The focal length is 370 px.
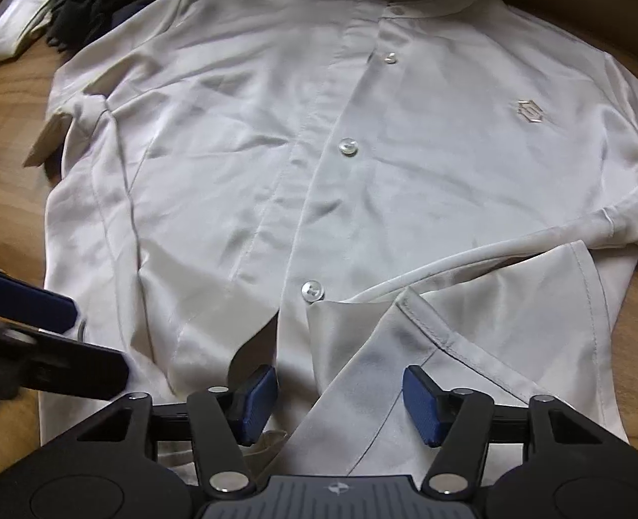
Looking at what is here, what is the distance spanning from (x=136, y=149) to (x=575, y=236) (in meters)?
0.28

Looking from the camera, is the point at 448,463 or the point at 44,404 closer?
the point at 448,463

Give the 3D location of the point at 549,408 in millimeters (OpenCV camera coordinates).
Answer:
(57, 36, 74)

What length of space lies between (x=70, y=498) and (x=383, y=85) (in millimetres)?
261

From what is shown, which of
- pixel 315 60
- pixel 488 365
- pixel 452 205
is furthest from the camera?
pixel 315 60

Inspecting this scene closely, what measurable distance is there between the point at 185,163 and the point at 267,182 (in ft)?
0.20

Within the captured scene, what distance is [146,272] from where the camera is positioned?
0.19 meters

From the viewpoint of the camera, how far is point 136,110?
25.1 centimetres

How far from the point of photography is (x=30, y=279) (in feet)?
0.68

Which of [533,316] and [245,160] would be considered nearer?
[533,316]

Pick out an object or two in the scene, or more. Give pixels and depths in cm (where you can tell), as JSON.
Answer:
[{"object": "wooden table", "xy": [6, 179]}, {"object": "chest emblem", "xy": [530, 110], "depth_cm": 21.6}, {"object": "white short-sleeved shirt", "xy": [327, 155], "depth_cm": 21.2}]

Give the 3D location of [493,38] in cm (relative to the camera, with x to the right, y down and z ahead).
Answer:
(14.3, -19.0, 25.1)

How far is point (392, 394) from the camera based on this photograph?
0.442ft

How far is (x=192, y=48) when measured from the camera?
0.908 ft

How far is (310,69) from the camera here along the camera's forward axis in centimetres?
24.5

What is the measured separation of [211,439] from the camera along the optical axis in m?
0.07

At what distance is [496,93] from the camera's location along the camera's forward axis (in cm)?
22.5

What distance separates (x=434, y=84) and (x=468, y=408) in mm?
223
